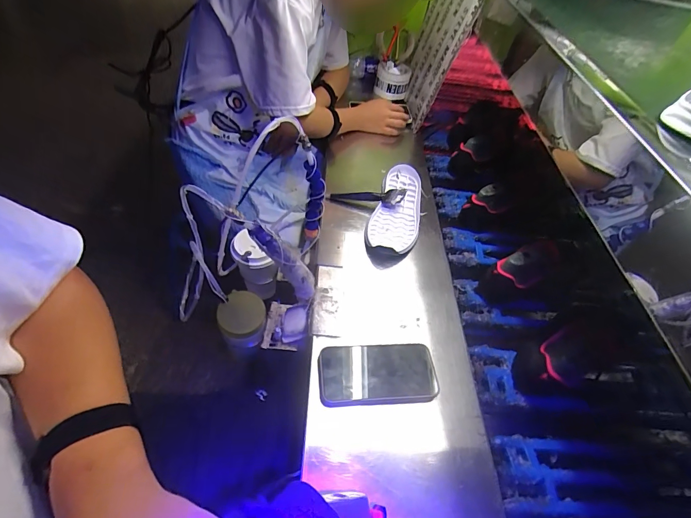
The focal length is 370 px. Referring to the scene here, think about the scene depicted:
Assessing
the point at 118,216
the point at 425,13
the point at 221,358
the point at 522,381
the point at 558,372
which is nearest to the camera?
the point at 558,372

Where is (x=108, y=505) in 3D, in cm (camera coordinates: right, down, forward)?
(-16.9, 17.5, 26.0)

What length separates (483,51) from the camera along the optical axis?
165.5 cm

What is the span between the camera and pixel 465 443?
18.81 inches

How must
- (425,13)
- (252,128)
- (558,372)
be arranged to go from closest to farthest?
(558,372) → (252,128) → (425,13)

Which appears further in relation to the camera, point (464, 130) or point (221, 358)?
point (221, 358)

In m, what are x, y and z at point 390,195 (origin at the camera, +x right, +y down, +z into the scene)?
(0.092, -0.128, 0.742)

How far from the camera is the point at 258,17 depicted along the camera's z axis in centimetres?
73.1

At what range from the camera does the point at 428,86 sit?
37.68 inches

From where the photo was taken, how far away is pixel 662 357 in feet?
2.251

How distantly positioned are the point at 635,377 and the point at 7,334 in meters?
0.880

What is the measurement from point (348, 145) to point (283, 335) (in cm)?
56.5

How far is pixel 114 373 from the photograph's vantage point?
13.22 inches

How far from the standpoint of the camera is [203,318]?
4.678ft

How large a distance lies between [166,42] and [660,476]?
4.532 feet

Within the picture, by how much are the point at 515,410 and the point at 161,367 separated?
126.4cm

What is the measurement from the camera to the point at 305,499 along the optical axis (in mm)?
304

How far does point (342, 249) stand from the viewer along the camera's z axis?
2.189 feet

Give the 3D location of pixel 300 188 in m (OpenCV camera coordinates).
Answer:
(-0.122, -0.194, 0.998)

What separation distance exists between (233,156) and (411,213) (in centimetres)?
45.5

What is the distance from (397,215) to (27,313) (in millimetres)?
596

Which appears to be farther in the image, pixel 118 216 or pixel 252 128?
pixel 118 216

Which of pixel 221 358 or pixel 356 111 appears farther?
pixel 221 358
